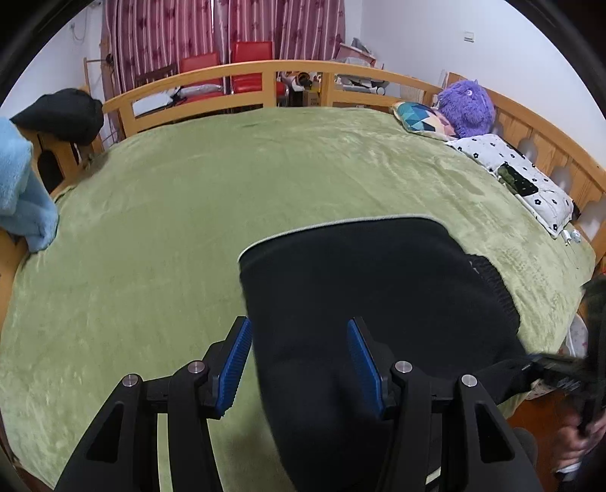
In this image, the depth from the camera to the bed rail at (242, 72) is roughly 0.710m.
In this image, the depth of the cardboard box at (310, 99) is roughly 1.492m.
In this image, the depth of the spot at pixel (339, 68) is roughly 0.781m.
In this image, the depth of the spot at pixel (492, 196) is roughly 0.523m.
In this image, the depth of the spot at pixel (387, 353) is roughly 0.085m.
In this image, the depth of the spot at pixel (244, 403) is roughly 0.196m.
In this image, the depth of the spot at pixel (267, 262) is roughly 0.253m.
